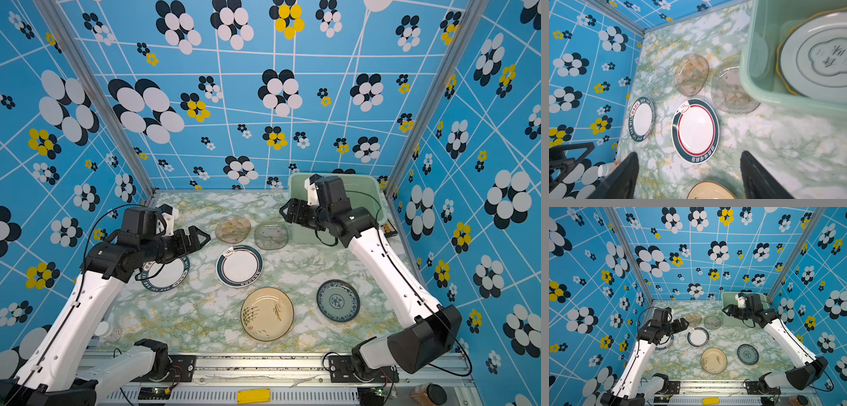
how much further forward from the gripper tips to the white plate @ (827, 59)
(Unit: inches) Tell me briefly.
Around 7.7 inches forward.

which way to nudge the arm for the white plate @ (827, 59), left or right
Tell me briefly.
Confirmed: right.

